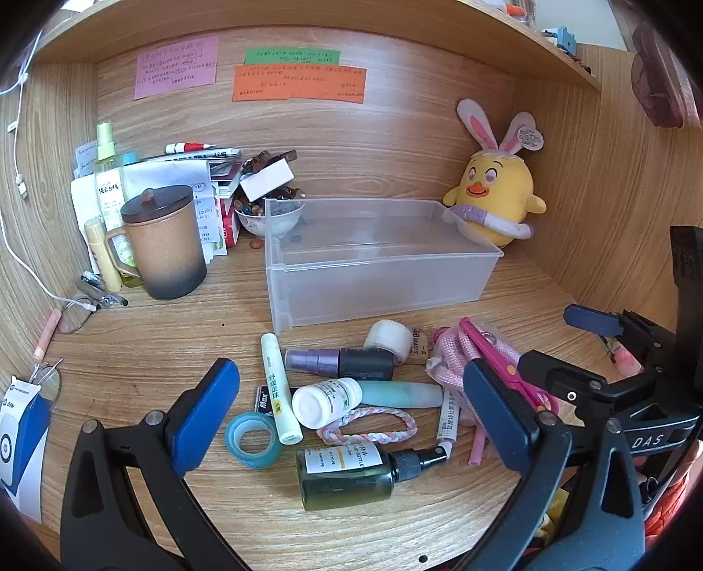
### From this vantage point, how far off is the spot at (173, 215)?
22.1 cm, roughly.

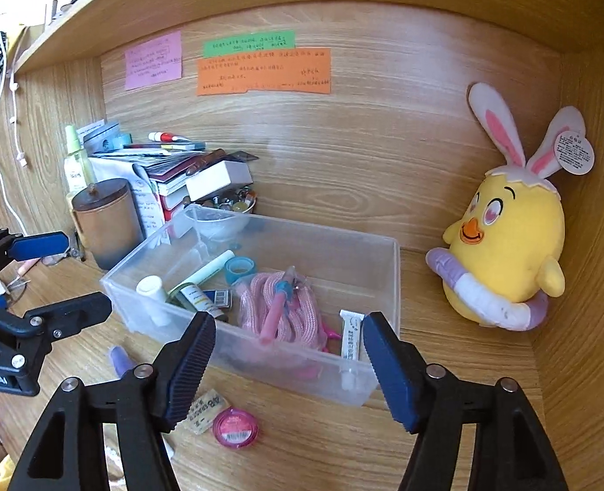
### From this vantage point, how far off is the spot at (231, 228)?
32.9 cm, roughly.

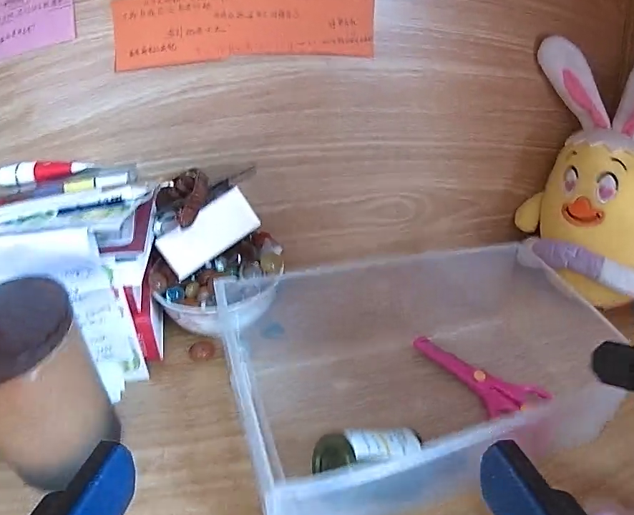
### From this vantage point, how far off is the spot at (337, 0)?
31.7 cm, roughly.

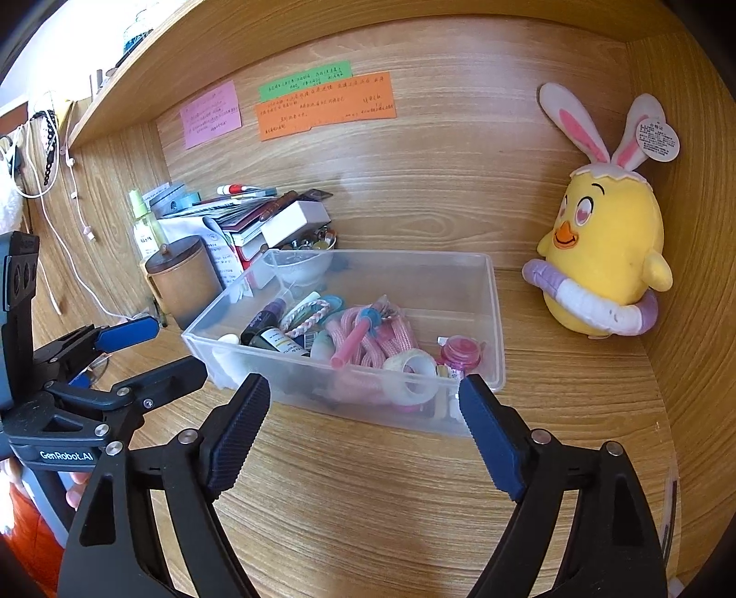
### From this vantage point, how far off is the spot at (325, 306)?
31.3 cm, roughly.

